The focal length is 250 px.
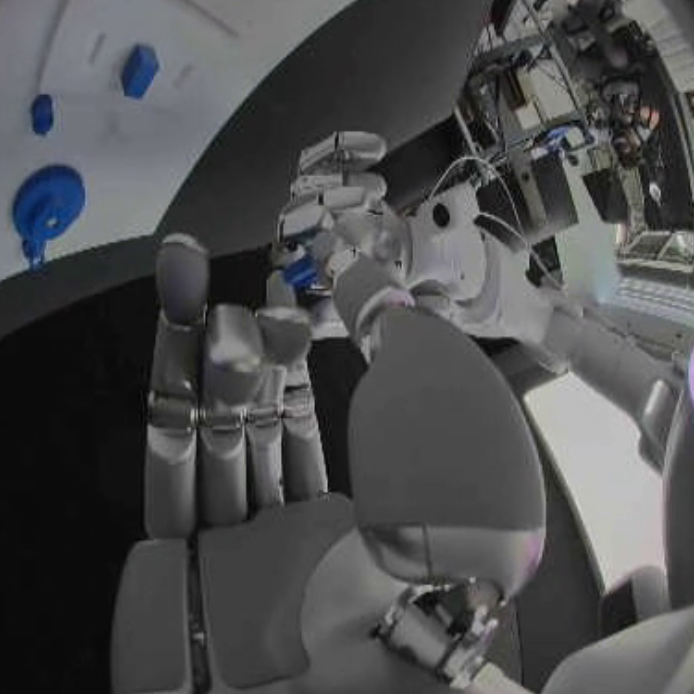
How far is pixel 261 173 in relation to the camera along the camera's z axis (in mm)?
326

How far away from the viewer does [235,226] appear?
1.464ft

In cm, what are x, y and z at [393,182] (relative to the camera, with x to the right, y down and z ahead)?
(24.4, -67.0, 116.6)

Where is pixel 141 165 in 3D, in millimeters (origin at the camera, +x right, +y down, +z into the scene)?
(-174, -128, 148)

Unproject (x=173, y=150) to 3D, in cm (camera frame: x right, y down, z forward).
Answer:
(-15.3, -14.4, 16.3)

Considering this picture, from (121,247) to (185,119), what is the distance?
0.565ft

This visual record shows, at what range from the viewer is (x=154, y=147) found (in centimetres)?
14.3

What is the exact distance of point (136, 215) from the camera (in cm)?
19.6

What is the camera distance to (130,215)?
0.617ft

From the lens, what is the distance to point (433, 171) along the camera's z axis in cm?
112.7

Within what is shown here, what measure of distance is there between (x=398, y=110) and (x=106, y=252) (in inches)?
18.65

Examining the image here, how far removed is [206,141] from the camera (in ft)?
0.616

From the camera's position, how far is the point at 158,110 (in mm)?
115

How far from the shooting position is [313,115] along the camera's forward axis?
26.8 cm

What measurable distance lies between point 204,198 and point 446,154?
1.251 metres
